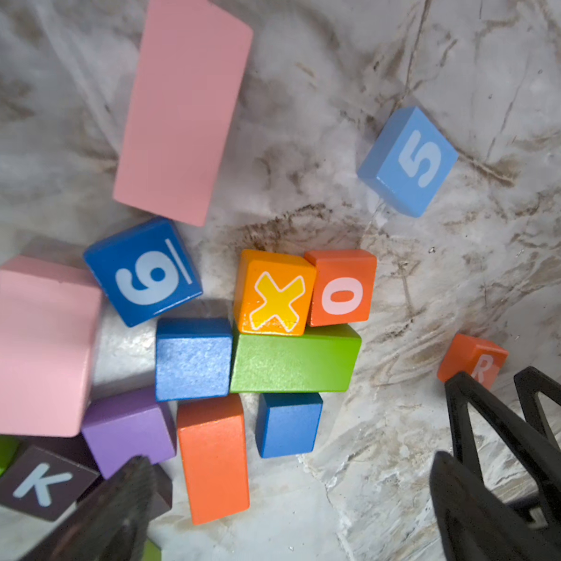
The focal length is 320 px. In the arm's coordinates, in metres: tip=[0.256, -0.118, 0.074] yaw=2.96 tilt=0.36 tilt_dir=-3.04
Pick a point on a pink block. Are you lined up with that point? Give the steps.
Pink block: pixel (195, 43)
Going straight down, the gripper lands at: (254, 376)
Error right in the picture: about -0.012 m
Error up in the picture: about 0.112 m
Picture right, in the arm's axes = (cos(yaw), sin(yaw)) = (cos(2.96), sin(2.96)) = (-0.984, 0.181)
Picture up, in the arm's axes = (-sin(yaw), cos(yaw)) = (-0.181, -0.984)
Move = error right * picture right + error up * picture up = -0.012 * (-0.984, 0.181) + 0.112 * (-0.181, -0.984) = (-0.008, -0.112) m
Goal = tip + move = (0.256, -0.118) + (-0.008, -0.112) = (0.248, -0.230) m
Distance to move = sqrt((-0.008)^2 + (-0.112)^2) = 0.112 m
Lined up (within 0.02 m)? 0.112 >= 0.02, so no
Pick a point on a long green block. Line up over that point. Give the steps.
Long green block: pixel (310, 363)
Going straight down, the gripper lands at: (254, 376)
Error right in the picture: about 0.026 m
Error up in the picture: about 0.001 m
Picture right, in the arm's axes = (cos(yaw), sin(yaw)) = (cos(2.96), sin(2.96)) = (-0.984, 0.181)
Picture up, in the arm's axes = (-sin(yaw), cos(yaw)) = (-0.181, -0.984)
Move = error right * picture right + error up * picture up = 0.026 * (-0.984, 0.181) + 0.001 * (-0.181, -0.984) = (-0.026, 0.004) m
Goal = tip + move = (0.256, -0.118) + (-0.026, 0.004) = (0.230, -0.114) m
Distance to move = sqrt((-0.026)^2 + 0.004^2) = 0.026 m
Lined up already (within 0.02 m)? 0.026 >= 0.02, so no
